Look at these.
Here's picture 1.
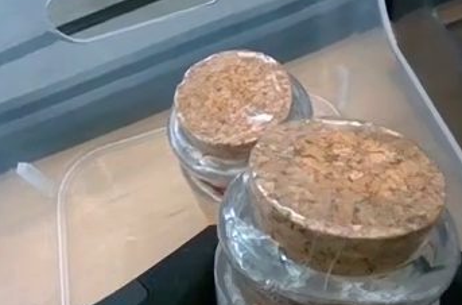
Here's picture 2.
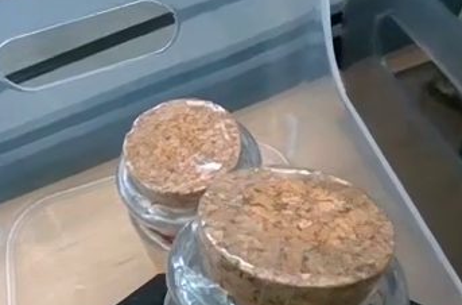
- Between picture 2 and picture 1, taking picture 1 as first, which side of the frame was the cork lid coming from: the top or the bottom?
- the top
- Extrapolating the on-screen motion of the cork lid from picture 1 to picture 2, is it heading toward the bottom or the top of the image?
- the bottom
